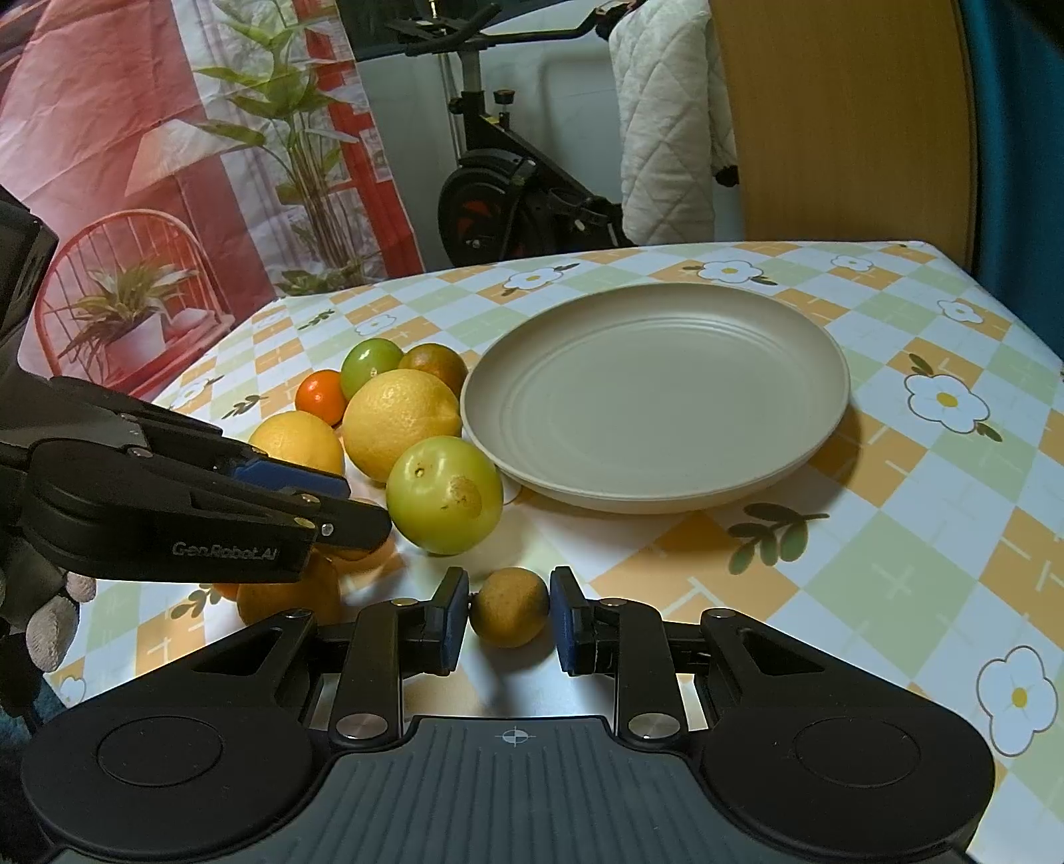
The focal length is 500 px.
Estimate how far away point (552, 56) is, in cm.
104.8
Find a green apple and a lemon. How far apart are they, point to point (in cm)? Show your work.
Green apple: pixel (445, 490), depth ~ 17.8 cm
Lemon: pixel (400, 409), depth ~ 21.8 cm
Offset in the image plane ~ 4.3 cm
Depth offset = 21.8 - 17.8 = 4.0 cm
Straight-line distance = sqrt(offset in the image plane**2 + depth offset**2) = sqrt(4.3**2 + 4.0**2) = 5.9 cm
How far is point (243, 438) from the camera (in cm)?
34.2
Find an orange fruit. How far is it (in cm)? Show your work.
Location: (433, 358)
Opposite edges: (409, 350), (465, 378)
Apparent size = sqrt((465 - 409)**2 + (378 - 350)**2) = 63 px
Real size ~ 3.6 cm
Depth = focal length * real size / apparent size = 500 * 3.6 / 63 = 28.6 cm
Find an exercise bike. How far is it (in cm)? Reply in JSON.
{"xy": [507, 202], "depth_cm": 114.2}
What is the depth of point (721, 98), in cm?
55.5
